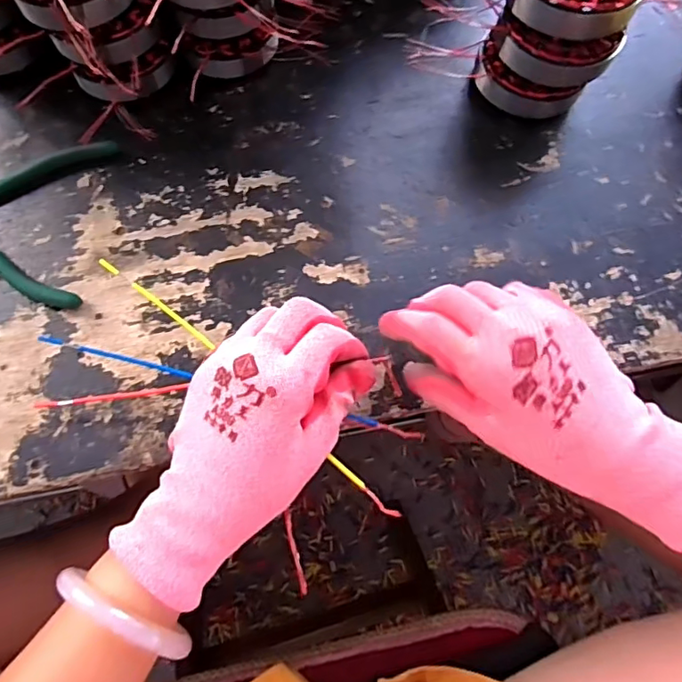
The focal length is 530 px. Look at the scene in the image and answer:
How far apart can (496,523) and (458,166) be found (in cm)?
64.2

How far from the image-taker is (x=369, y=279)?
38.3 centimetres

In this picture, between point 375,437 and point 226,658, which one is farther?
point 375,437

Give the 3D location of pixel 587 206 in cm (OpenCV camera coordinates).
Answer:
(18.7, -10.7, 40.8)

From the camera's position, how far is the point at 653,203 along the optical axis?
1.353ft

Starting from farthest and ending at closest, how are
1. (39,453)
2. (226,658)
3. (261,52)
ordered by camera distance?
1. (226,658)
2. (261,52)
3. (39,453)

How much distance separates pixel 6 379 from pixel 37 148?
0.186m

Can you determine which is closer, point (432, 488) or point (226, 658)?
point (226, 658)

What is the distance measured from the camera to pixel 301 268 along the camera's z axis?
1.257ft

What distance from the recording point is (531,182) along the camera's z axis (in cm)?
41.4

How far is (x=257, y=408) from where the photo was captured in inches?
10.46

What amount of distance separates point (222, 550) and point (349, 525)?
65.1 centimetres

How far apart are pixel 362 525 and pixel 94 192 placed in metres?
0.670

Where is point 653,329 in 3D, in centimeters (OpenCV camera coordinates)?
(21.2, -1.4, 38.8)

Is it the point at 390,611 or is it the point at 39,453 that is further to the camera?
the point at 390,611

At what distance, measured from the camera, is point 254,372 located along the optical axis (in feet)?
0.889

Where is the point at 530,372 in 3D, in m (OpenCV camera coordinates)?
(0.090, 0.011, 0.273)

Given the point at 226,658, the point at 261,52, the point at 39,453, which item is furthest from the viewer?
the point at 226,658

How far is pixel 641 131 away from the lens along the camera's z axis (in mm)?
426

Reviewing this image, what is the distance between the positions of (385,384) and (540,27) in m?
0.265

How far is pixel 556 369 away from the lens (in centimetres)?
27.5

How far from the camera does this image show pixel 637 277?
0.398 meters

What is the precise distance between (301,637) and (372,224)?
68.1cm
